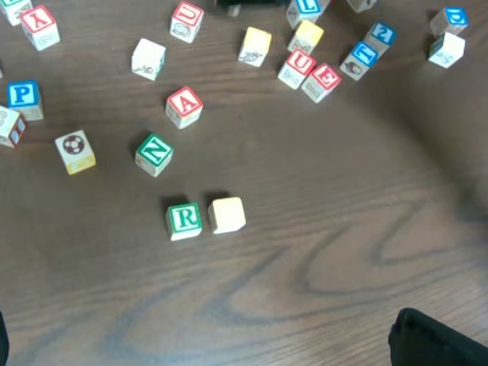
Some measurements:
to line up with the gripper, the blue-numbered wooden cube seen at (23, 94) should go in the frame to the right.
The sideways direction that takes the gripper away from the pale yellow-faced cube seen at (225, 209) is left.
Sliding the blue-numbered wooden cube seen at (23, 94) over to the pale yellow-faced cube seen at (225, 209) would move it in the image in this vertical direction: down.
